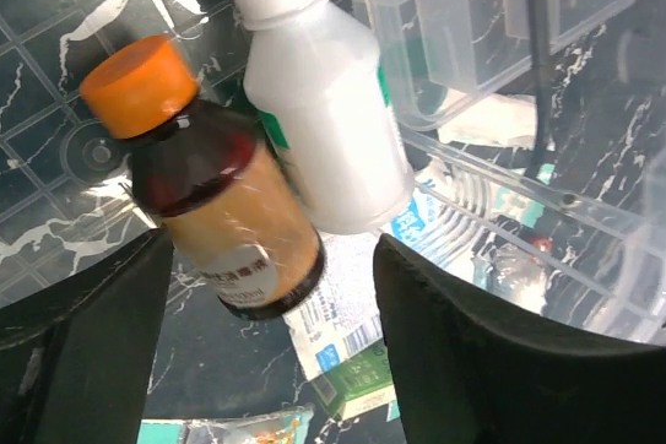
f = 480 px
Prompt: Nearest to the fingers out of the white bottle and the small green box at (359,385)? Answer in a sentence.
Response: Between the white bottle and the small green box, my fingertips are closest to the white bottle.

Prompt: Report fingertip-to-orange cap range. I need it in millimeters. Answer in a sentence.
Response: The straight-line distance between the gripper tips and the orange cap is 60 millimeters.

